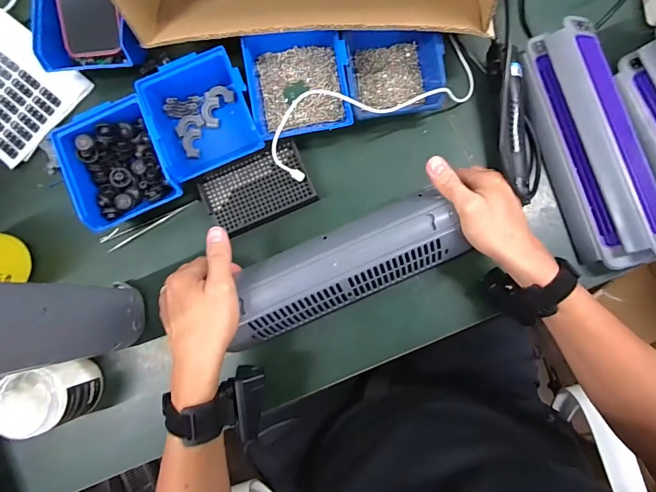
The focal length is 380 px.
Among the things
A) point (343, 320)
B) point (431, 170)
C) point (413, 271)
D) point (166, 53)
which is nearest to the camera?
point (431, 170)

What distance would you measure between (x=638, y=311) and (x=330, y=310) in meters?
1.18

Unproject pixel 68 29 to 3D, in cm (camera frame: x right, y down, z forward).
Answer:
(-33.2, -27.9, 51.0)

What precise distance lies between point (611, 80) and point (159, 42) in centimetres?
55.1

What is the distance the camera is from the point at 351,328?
476mm

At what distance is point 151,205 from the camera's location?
0.48 meters

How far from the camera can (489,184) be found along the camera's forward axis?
38.3 centimetres

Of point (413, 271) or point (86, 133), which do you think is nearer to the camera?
point (413, 271)

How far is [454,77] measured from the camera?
51.0 cm

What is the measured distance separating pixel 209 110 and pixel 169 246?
0.646 ft

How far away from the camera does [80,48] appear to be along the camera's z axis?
519mm

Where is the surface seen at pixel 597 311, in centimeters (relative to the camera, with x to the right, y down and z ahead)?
(26.2, 6.3, 36.2)

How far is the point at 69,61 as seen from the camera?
53.3 cm

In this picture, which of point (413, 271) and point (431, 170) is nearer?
point (431, 170)

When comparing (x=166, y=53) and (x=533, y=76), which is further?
(x=166, y=53)

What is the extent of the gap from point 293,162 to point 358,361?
0.26m

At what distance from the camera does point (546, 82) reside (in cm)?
46.3

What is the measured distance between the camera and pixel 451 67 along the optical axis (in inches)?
20.17

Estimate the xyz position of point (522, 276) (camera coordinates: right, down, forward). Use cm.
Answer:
(19.4, 3.0, 37.3)

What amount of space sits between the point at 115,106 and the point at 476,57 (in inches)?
18.09

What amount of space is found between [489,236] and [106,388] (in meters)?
0.50

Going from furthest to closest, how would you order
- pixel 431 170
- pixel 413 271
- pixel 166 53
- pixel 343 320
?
pixel 166 53
pixel 343 320
pixel 413 271
pixel 431 170

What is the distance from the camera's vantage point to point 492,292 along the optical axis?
0.45 meters
